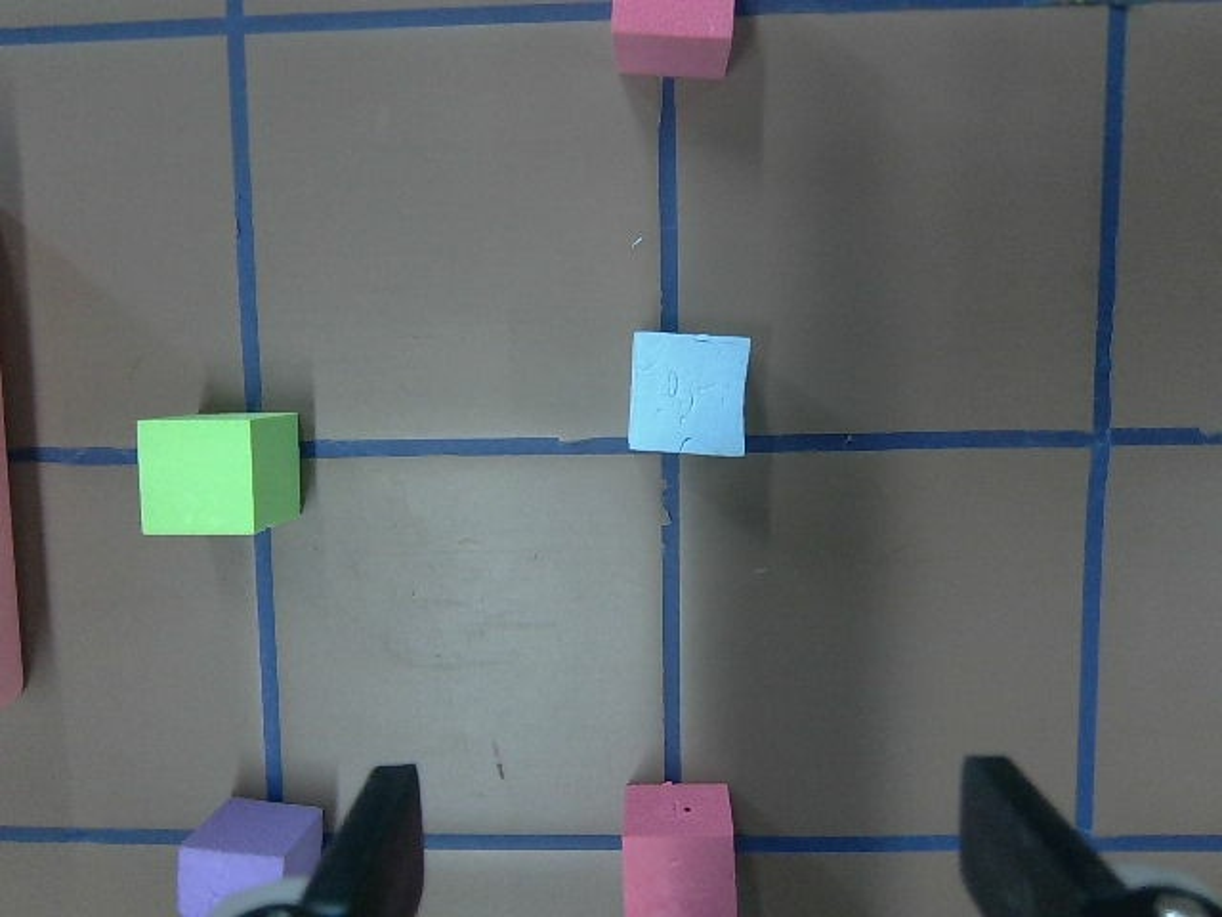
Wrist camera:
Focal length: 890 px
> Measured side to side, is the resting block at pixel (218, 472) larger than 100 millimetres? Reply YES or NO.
NO
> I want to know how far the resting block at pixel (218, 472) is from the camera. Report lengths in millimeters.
452 millimetres
